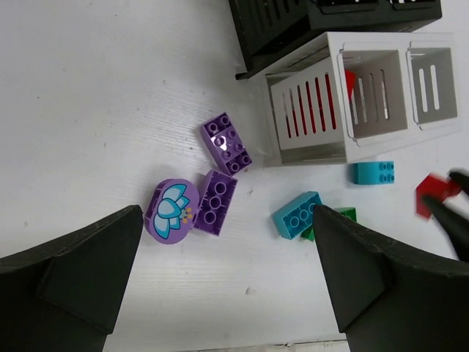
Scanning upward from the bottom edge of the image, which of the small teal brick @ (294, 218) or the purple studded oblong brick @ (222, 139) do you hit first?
the small teal brick

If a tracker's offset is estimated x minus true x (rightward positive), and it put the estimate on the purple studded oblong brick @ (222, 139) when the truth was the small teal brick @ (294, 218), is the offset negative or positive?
negative

